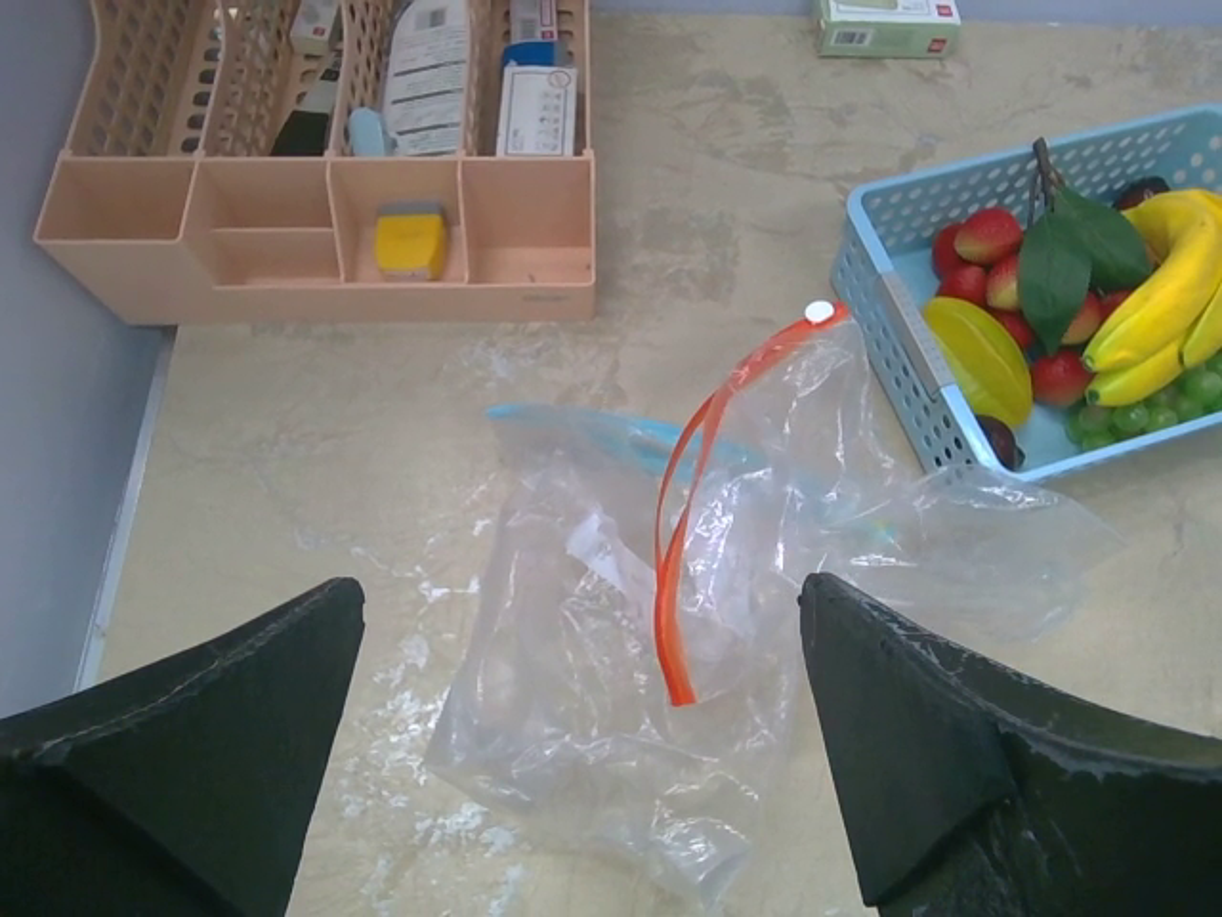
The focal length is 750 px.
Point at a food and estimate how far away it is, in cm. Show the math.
Pixel: (990, 234)
Opposite edges: (960, 253), (1017, 219)
Span in the image = sqrt((1017 - 960)^2 + (253 - 219)^2) = 66 px
Physical span ≈ 4.0 cm
Depth = focal length * physical span / span in the image = 750 * 4.0 / 66 = 45.5 cm
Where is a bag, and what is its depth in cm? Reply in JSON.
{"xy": [617, 715], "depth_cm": 40.5}
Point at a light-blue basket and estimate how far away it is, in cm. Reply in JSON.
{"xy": [884, 277], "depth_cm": 43.7}
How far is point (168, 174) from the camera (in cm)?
45.3
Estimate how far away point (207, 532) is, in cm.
45.5
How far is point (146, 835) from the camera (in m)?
0.079
